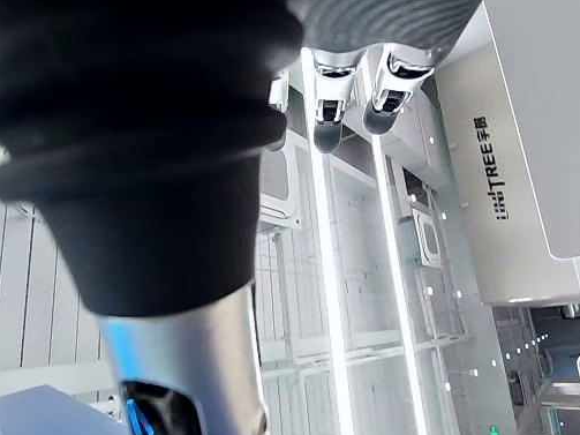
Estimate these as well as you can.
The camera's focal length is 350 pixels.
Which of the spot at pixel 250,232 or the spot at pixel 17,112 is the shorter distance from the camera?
the spot at pixel 17,112
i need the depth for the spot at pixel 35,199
5.4 cm
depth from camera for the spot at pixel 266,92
6.8 cm
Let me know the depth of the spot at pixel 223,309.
6.2 cm
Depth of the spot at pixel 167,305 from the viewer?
5.9 cm
